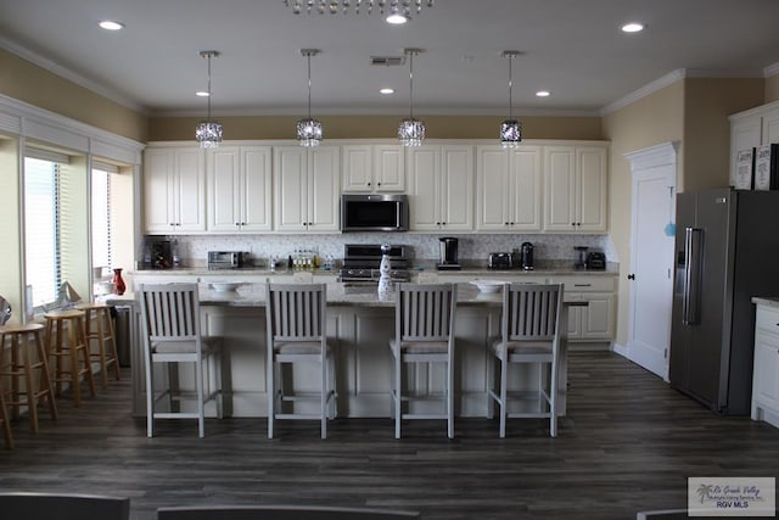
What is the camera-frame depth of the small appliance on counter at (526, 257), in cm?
730.5
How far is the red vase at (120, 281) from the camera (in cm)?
646.9
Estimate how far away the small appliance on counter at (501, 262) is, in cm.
735.5
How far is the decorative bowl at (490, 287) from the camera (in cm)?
453.9
